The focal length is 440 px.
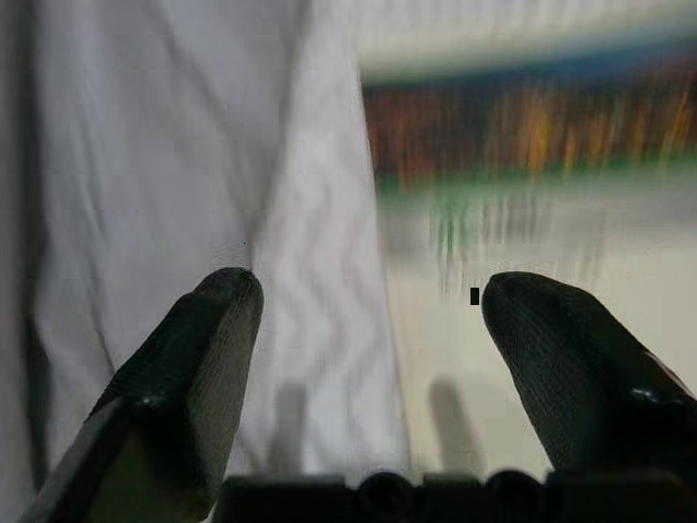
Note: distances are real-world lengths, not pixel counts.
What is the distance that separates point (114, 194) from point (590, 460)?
0.653ft

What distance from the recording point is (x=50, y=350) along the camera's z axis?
6.60 inches

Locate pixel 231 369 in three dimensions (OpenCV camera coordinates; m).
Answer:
(-0.021, 0.020, 0.078)

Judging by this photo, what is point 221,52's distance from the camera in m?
0.229

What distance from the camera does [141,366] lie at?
0.205 feet

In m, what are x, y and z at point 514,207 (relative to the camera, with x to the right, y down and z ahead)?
(0.082, -0.025, 0.219)

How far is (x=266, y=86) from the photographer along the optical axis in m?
0.239

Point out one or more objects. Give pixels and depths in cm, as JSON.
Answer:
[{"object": "blurred cover", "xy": [522, 143], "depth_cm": 23.0}]

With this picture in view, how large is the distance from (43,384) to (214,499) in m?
0.146

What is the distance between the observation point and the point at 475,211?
0.219 m

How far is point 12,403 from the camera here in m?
0.166

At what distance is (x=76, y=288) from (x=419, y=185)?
0.162 meters

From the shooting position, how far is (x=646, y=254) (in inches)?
8.18

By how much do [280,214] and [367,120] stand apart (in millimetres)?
72

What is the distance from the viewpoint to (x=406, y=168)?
229 mm

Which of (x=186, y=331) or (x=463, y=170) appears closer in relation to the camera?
(x=186, y=331)

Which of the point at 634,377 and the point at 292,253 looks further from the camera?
the point at 292,253

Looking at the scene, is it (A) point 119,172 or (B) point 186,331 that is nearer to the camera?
(B) point 186,331
